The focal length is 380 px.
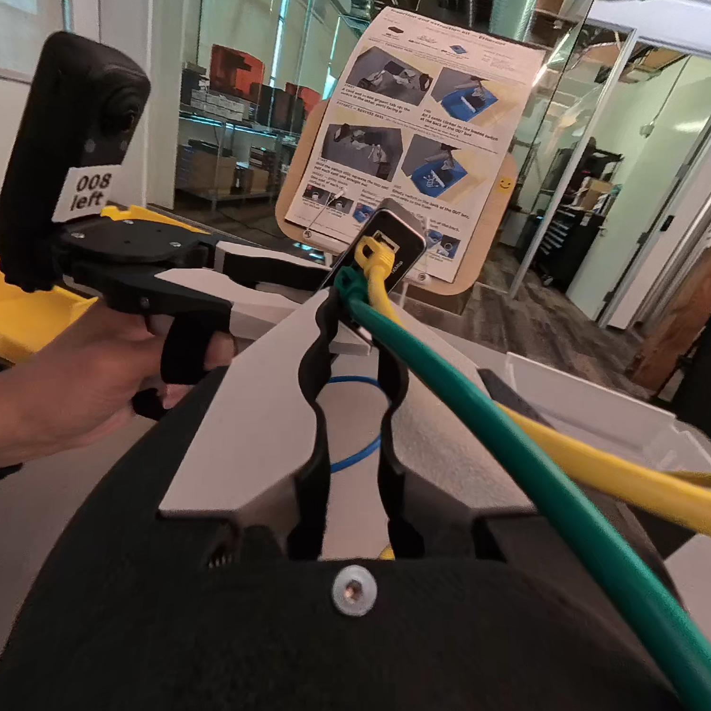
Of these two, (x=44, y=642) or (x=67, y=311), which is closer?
(x=44, y=642)

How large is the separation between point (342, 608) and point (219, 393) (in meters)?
0.053

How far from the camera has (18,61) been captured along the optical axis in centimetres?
232.4

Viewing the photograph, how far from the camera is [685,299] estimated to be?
8.234ft

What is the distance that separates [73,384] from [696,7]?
461.0 cm

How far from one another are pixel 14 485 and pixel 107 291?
0.758 feet

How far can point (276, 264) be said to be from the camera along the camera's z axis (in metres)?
0.230

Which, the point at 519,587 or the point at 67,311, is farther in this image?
the point at 67,311

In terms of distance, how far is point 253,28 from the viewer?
4181 mm

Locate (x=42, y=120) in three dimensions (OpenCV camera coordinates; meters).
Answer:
(-0.131, -0.100, 0.153)

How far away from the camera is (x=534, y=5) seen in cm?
386.1

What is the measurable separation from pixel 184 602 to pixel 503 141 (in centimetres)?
64.5

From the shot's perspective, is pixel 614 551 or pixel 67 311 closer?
pixel 614 551

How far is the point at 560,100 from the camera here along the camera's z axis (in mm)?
4601

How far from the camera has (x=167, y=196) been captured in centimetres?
342.4

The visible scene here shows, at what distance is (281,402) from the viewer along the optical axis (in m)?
0.087

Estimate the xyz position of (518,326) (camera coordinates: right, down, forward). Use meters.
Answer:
(1.384, -0.273, 3.225)

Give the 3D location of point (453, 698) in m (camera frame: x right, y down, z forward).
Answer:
(0.011, 0.037, 0.045)

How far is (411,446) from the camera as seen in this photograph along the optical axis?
77 mm

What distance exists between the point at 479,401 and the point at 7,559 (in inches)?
12.97

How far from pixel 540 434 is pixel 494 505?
15mm
